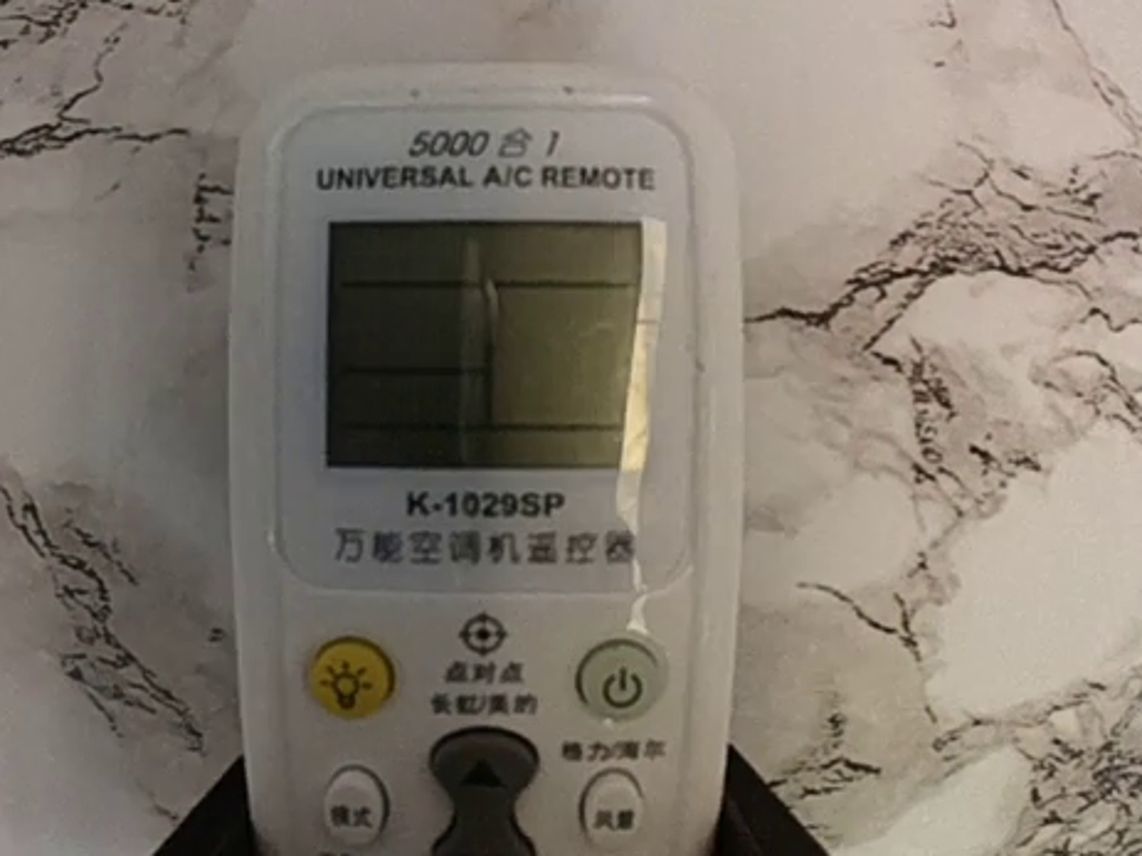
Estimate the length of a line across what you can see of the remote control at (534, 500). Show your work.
True span ≈ 4.8 cm
Edge pixels: (233, 500), (738, 500)
Apparent span = 738 − 233 = 505 px
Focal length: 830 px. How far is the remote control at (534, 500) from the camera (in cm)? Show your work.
Depth = focal length × true span / apparent span = 830 × 4.8 / 505 = 7.9 cm
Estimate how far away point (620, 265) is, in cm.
7.5
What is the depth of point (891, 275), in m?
0.097
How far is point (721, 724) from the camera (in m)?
0.075
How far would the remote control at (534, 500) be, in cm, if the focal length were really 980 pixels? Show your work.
Depth = focal length × true span / apparent span = 980 × 4.8 / 505 = 9.3 cm
